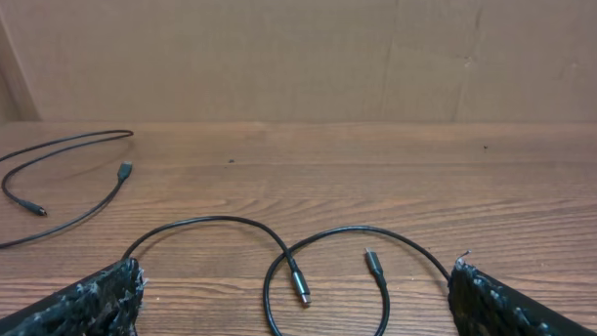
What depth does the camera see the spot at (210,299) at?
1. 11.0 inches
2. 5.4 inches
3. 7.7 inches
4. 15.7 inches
1. 11.0 inches

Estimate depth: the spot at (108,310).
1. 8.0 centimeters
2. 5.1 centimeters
1. 8.0 centimeters

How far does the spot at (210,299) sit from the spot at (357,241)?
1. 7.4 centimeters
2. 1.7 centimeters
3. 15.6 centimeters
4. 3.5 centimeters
3. 15.6 centimeters

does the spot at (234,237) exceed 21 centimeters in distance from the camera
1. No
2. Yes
2. Yes

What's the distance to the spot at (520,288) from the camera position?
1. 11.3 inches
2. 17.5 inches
1. 11.3 inches

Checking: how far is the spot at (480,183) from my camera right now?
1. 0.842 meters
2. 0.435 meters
2. 0.435 meters

